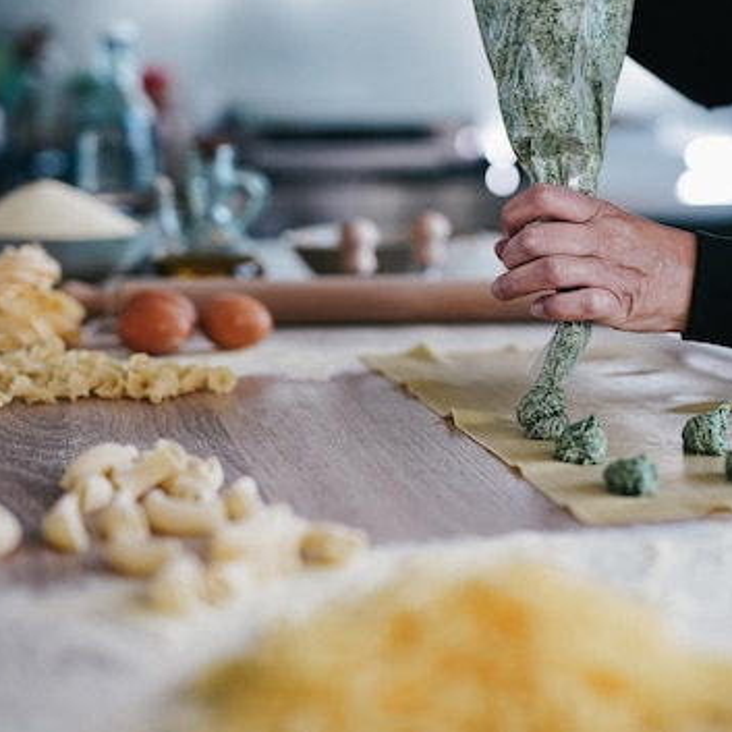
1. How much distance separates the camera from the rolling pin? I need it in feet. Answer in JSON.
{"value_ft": 5.4}
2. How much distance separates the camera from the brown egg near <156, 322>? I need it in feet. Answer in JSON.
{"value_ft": 5.0}
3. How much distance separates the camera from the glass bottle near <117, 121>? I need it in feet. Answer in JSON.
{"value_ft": 8.1}
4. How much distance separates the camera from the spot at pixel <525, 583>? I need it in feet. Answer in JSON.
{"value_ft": 3.3}
